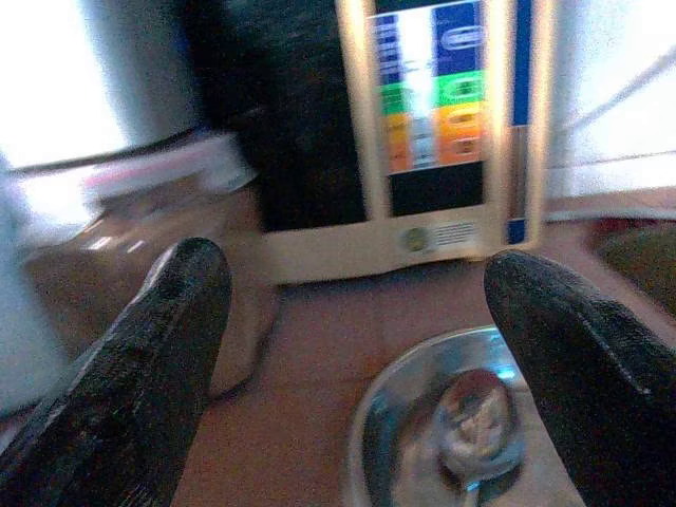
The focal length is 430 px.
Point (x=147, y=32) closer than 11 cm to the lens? No.
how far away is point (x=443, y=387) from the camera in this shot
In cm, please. Approximately 21.5 cm.
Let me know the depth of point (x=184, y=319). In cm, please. Approximately 7.3 cm.
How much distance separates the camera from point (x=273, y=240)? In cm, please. Approximately 31.3 cm.
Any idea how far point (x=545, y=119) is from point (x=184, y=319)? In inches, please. Approximately 11.3 in.
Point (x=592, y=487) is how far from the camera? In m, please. Approximately 0.068 m.
